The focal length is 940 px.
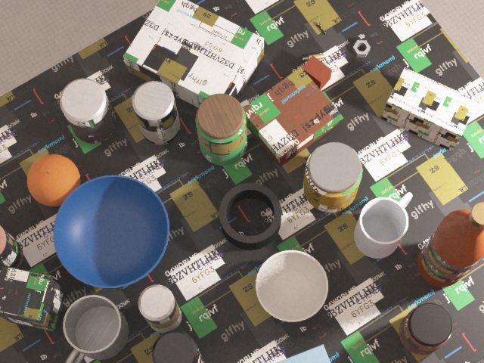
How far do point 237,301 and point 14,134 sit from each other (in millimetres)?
471

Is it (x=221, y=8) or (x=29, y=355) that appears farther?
(x=221, y=8)

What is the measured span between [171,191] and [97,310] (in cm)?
22.7

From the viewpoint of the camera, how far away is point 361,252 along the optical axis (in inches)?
59.28

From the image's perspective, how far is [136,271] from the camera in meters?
1.486

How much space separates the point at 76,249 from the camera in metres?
1.501

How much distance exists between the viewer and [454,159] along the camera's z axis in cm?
155.2

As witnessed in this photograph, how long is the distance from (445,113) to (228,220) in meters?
0.388

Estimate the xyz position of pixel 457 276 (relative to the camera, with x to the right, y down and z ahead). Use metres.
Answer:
(0.325, 0.143, 1.412)

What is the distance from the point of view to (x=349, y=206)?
1.531 metres

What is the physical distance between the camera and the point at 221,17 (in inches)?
61.72

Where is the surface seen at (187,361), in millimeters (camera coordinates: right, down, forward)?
(-78, 258, 1340)

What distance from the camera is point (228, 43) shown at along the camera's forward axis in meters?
1.553

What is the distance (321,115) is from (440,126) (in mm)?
190

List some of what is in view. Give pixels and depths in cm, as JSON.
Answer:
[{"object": "bowl", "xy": [292, 286], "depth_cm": 149.0}, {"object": "jar", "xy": [221, 129], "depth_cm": 143.1}]

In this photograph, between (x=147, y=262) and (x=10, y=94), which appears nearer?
(x=147, y=262)

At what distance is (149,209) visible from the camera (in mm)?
1514
